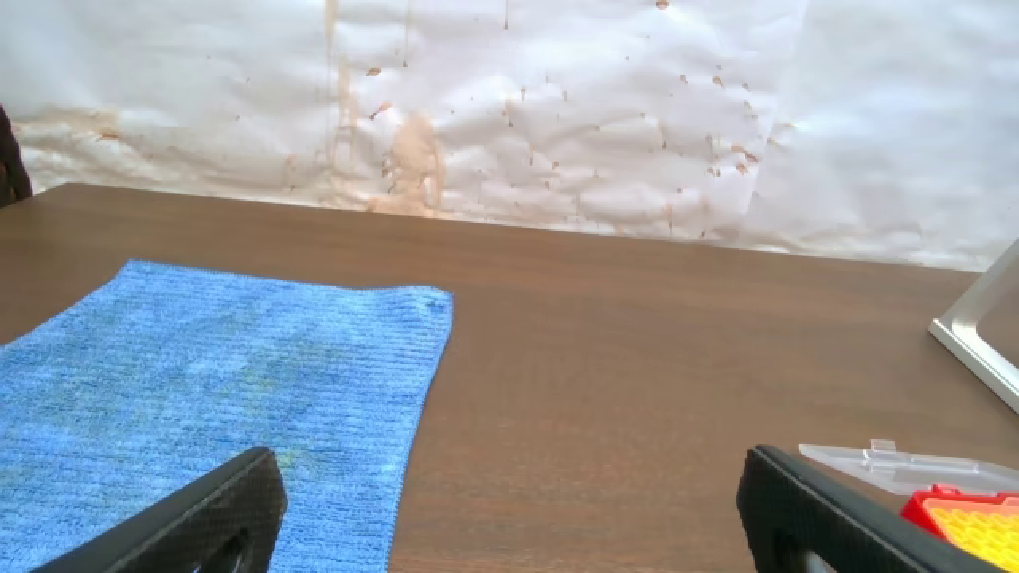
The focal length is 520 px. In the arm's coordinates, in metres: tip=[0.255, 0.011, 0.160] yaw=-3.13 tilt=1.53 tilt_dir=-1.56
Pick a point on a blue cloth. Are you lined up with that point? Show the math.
Blue cloth: pixel (199, 365)
Where the gripper would land, going straight down: below the image
Error right in the image: about -0.209 m
Error up in the image: about 0.206 m
Image right, in the arm's axes = (cos(yaw), sin(yaw)) = (cos(-3.13), sin(-3.13)) = (-1.000, -0.012)
Image up, in the arm's axes = (-sin(yaw), cos(yaw)) = (0.012, -1.000)
Move = error right * image right + error up * image up = -0.209 * (-1.000, -0.012) + 0.206 * (0.012, -1.000) = (0.211, -0.203) m
Goal = tip + move = (0.255, 0.011) + (0.211, -0.203) = (0.466, -0.192) m
Length of the move = sqrt(0.211^2 + (-0.203)^2) = 0.293 m
Lined up (within 0.02 m)? 0.293 >= 0.02, so no
